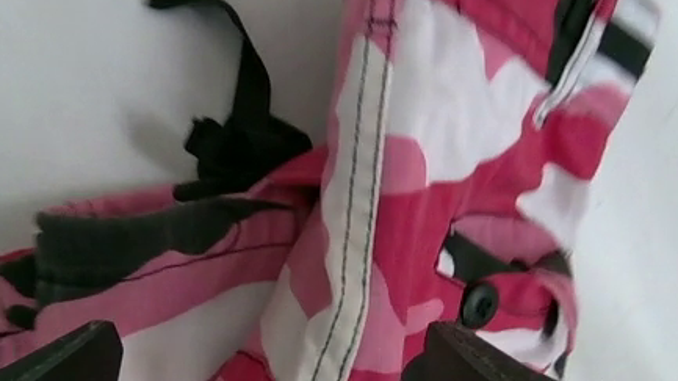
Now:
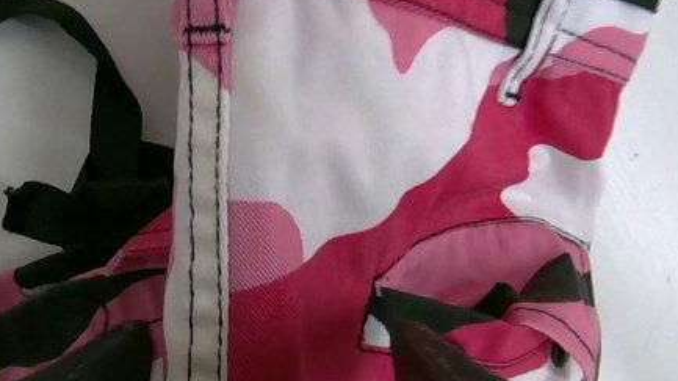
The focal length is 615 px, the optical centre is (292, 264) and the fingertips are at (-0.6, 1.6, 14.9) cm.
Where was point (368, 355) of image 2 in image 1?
[438, 277]
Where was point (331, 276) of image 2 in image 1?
[431, 207]
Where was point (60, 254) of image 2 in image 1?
[203, 182]
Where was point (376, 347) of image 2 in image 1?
[444, 273]
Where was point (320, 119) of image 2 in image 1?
[442, 97]
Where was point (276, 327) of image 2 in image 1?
[404, 228]
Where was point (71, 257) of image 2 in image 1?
[214, 185]
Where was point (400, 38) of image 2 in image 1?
[490, 58]
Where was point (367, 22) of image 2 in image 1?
[474, 42]
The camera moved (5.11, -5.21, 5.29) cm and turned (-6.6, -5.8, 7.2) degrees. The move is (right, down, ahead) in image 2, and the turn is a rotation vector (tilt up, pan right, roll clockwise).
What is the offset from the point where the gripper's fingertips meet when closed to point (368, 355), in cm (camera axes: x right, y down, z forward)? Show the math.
Same point in image 1: (438, 277)
Lens distortion: small
With the camera's turn undone = (438, 277) rotated by (6.6, 5.8, -7.2) degrees = (503, 182)
Parallax in y = 182 - 355 = -173 px
Pixels from centre = 182 - 264 = -82 px
Depth = (focal length * move down - pixels from centre * move ahead) / parallax = (615 * (-5.21) - (-82) * 5.29) / (-173) = (-3204.15 - (-433.78)) / (-173) = -2770.37 / (-173) = 16.0 cm
Right of the camera = (x - centre x) * depth / focal length = (368 - 292) * 16.0 / 615 = 2.0 cm
Down from the camera = (y - centre y) * depth / focal length = (355 - 264) * 16.0 / 615 = 2.4 cm
From the fingertips = (right, down, depth) - fingertips = (2.0, 2.4, 16.0) - (-0.6, 1.6, 14.9) = (2.6, 0.8, 1.1) cm
Between the fingers? maybe
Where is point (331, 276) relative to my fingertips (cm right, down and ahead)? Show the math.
Same point in image 1: (431, 207)
Lens distortion: small
With the camera's turn undone = (431, 207) rotated by (6.6, 5.8, -7.2) degrees = (488, 110)
Parallax in y = 110 - 276 = -166 px
Pixels from centre = 110 - 264 = -154 px
Depth = (focal length * move down - pixels from centre * move ahead) / parallax = (615 * (-5.21) - (-154) * 5.29) / (-166) = (-3204.15 - (-814.66)) / (-166) = -2389.49 / (-166) = 14.4 cm
Right of the camera = (x - centre x) * depth / focal length = (331 - 292) * 14.4 / 615 = 0.9 cm
Down from the camera = (y - centre y) * depth / focal length = (276 - 264) * 14.4 / 615 = 0.3 cm
From the fingertips = (right, down, depth) - fingertips = (0.9, 0.3, 14.4) - (-0.6, 1.6, 14.9) = (1.5, -1.3, -0.5) cm
Between the fingers? maybe
